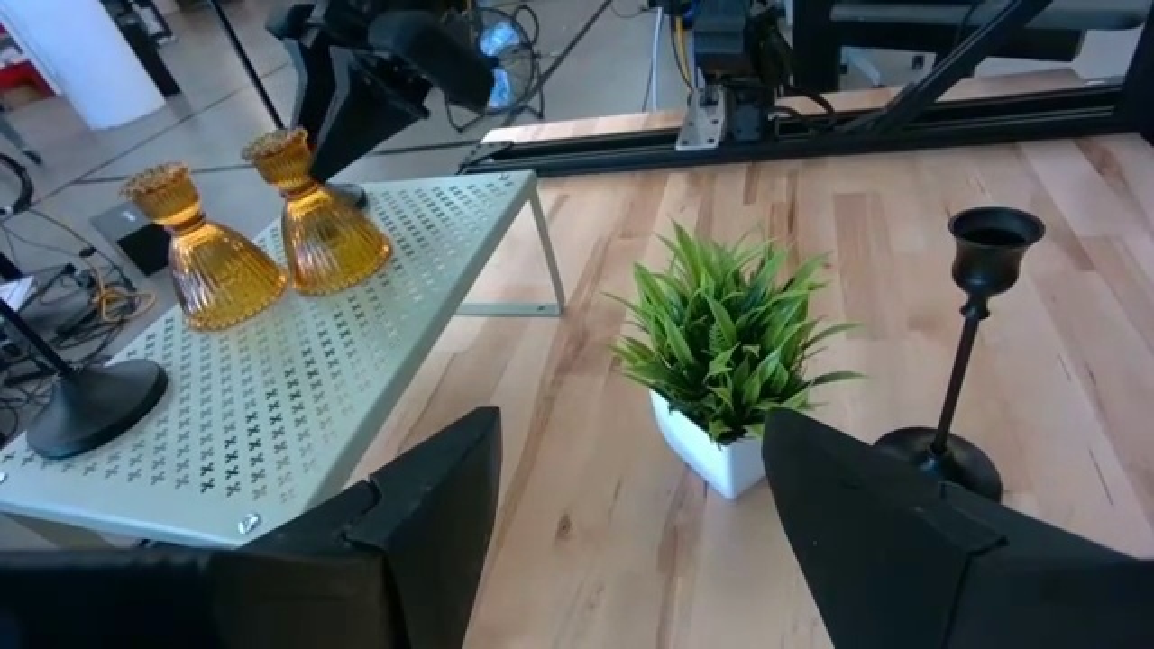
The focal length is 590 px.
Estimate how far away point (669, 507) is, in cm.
36.1
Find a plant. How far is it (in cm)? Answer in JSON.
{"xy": [718, 312], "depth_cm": 27.3}
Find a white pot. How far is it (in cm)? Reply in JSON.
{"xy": [731, 467], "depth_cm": 32.0}
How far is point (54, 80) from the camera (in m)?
4.679
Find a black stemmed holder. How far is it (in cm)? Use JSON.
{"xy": [996, 233], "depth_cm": 23.8}
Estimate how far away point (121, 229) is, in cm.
279.4
